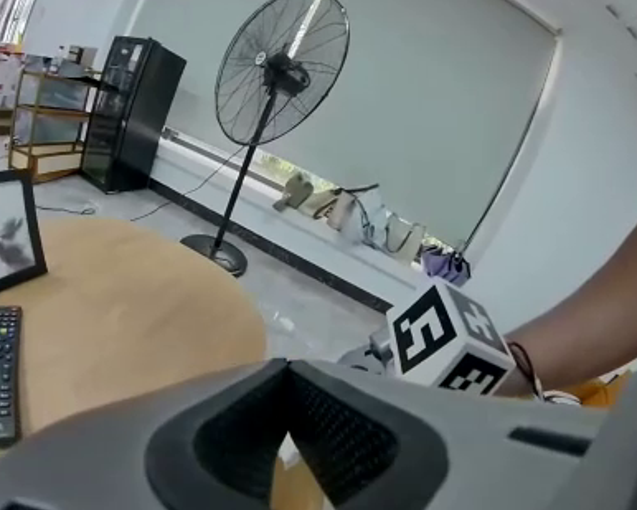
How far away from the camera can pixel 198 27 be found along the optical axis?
4.735 ft

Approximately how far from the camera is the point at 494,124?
1.495 metres

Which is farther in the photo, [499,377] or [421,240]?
[421,240]

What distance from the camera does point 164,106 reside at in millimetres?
1414

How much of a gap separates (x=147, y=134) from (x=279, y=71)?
3.795 ft

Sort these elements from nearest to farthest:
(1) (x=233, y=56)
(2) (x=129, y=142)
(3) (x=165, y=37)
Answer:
(1) (x=233, y=56) → (2) (x=129, y=142) → (3) (x=165, y=37)

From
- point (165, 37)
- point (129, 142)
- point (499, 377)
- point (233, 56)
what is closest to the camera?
point (499, 377)

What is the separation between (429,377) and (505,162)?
2.061 metres

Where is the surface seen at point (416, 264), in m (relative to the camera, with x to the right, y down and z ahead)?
(0.696, 0.074, 1.738)

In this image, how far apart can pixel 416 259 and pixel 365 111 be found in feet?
3.606

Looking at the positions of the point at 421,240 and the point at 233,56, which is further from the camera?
the point at 421,240

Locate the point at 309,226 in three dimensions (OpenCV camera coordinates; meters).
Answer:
(-0.059, -0.187, 1.647)

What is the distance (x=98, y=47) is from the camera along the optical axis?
4.421 feet

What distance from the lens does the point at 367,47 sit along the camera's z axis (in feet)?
4.680

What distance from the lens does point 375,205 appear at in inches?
61.04

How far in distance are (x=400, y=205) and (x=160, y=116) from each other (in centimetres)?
187.5

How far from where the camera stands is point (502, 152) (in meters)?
1.549

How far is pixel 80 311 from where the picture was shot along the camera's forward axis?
24.5 cm

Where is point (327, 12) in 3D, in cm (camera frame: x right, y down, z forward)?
(7.6, -106.6, 82.8)

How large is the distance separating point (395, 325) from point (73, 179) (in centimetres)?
215.6

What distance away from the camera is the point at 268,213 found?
1670 mm

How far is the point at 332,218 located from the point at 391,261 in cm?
49.0
